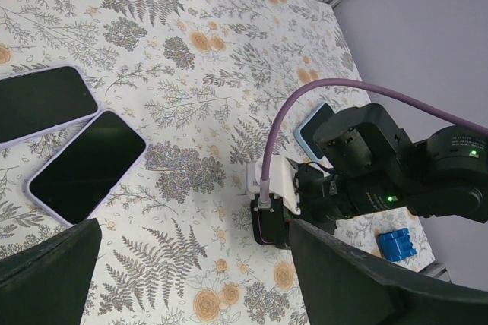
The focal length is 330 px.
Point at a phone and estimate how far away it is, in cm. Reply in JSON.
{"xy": [6, 110], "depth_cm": 35.1}
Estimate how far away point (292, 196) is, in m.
0.388
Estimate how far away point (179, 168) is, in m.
0.459
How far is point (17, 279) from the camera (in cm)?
8.3
